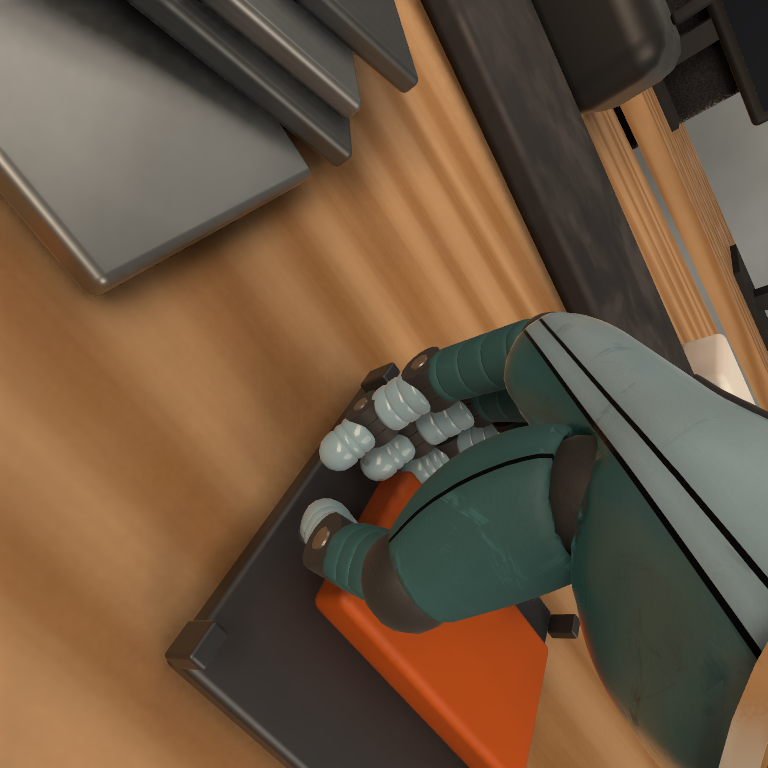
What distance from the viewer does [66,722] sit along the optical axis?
0.110 metres

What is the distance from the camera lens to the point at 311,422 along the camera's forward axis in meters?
0.179

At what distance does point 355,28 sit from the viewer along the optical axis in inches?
8.04

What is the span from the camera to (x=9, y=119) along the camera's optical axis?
0.125 meters

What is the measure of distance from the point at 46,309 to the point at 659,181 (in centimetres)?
120.2

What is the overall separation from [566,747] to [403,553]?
0.205 m

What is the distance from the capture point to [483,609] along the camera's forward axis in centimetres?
8.8

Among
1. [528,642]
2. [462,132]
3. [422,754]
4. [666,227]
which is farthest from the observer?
[666,227]

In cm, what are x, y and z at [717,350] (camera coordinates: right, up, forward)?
(33.5, 3.4, 54.9)

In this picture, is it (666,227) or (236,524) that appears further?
(666,227)

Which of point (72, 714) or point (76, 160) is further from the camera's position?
point (76, 160)

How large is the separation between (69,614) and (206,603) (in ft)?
0.100

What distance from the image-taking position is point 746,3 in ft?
3.433

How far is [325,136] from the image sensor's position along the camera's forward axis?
0.199 meters

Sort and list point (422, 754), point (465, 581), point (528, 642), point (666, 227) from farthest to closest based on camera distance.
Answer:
point (666, 227) → point (528, 642) → point (422, 754) → point (465, 581)

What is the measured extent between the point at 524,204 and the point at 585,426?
0.308 m

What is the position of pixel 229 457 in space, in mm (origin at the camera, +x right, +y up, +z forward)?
(-43, -21, 153)

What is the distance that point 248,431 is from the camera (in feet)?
0.527

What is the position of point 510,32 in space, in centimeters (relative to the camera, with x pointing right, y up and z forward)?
(8.9, 24.8, 38.5)

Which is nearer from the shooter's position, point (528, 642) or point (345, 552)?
point (345, 552)

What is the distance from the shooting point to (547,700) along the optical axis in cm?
23.3

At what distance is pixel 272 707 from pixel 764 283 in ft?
8.292

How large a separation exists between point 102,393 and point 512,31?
395 mm
